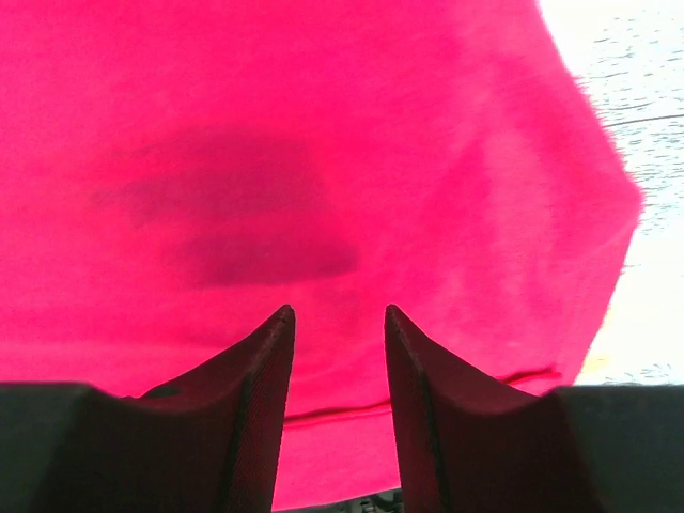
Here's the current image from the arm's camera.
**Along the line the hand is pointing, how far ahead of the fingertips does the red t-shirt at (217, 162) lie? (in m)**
0.029 m

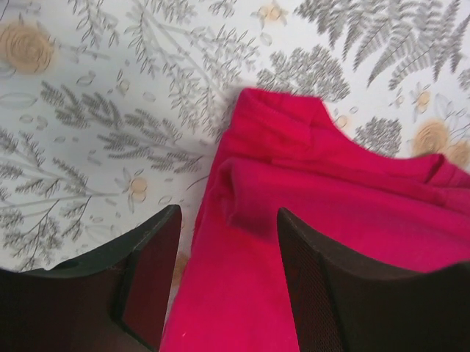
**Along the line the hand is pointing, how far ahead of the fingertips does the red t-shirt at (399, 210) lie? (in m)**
0.038 m

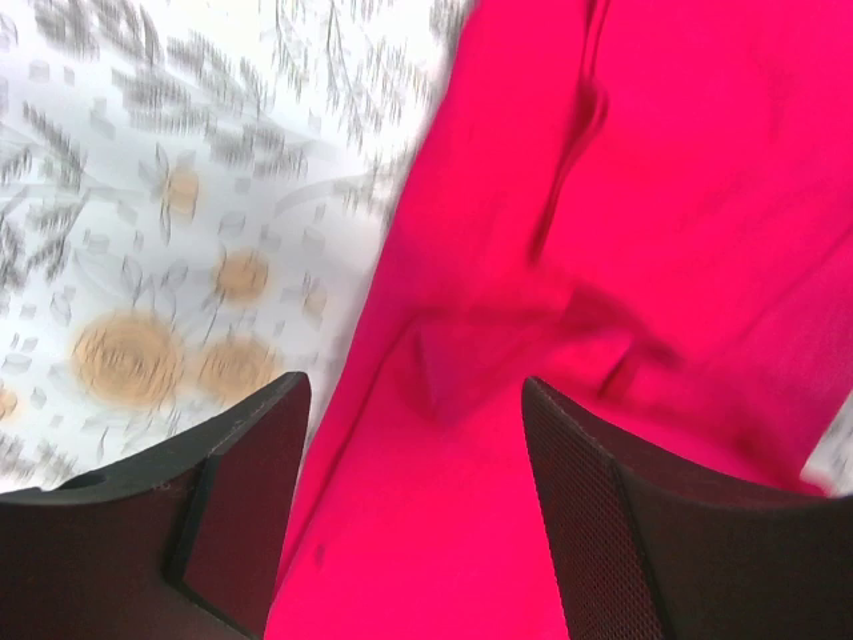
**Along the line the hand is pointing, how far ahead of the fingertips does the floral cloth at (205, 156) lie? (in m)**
0.087 m

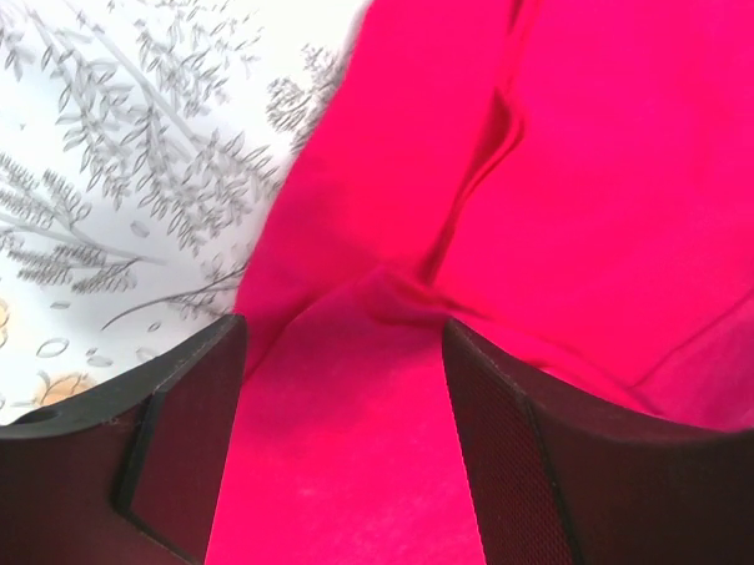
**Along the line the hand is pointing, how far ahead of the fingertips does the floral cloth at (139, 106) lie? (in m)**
0.051 m

